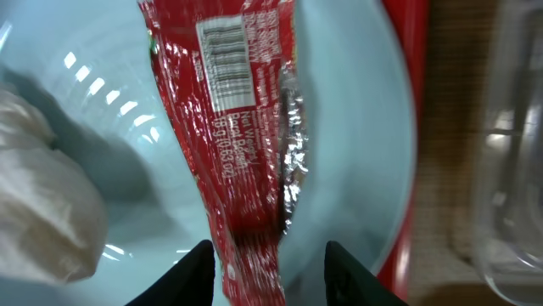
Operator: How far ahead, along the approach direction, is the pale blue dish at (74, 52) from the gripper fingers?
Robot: Approx. 4.4 cm.
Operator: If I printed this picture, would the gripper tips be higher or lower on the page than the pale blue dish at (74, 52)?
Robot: The gripper tips are lower in the picture.
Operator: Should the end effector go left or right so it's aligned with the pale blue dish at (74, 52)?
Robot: Pretty sure it's left.
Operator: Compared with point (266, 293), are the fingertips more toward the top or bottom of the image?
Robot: The fingertips are nearer the top of the image than point (266, 293).
